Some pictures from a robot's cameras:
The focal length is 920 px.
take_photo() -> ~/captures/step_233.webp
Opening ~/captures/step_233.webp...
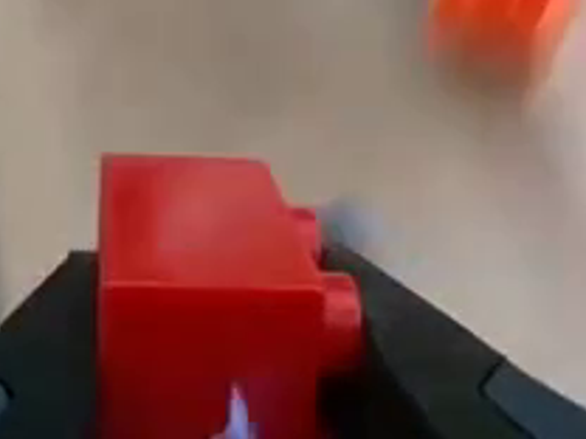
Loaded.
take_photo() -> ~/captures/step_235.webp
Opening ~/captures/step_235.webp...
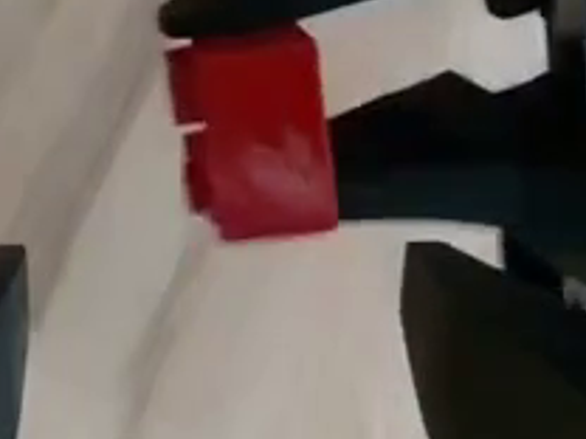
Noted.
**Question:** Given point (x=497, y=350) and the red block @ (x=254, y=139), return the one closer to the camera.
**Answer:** point (x=497, y=350)

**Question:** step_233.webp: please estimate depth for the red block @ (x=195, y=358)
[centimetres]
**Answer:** 7.7

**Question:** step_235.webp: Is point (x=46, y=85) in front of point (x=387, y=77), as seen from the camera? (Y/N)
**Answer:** Y

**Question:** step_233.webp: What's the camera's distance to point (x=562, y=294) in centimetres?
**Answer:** 25.6

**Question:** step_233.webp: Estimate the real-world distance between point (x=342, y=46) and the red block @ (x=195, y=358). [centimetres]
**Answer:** 23.0

